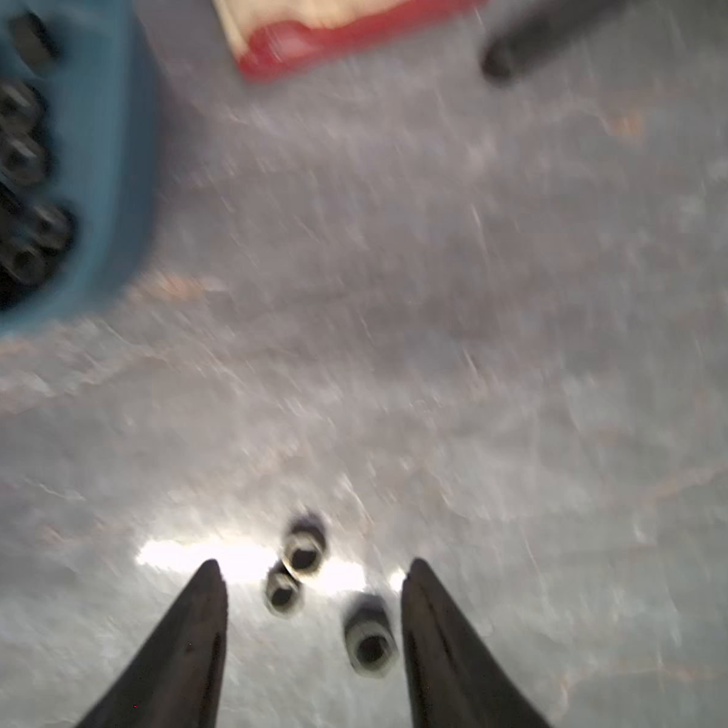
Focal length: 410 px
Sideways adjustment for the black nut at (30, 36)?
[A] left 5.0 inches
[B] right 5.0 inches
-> [A]
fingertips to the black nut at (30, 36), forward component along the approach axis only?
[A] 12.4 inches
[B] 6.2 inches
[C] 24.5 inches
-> [B]
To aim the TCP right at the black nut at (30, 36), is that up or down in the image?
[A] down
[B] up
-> [B]
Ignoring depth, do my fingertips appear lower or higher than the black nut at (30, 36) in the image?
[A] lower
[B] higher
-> [A]
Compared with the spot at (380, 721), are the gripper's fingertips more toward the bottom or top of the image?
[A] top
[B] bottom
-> [A]
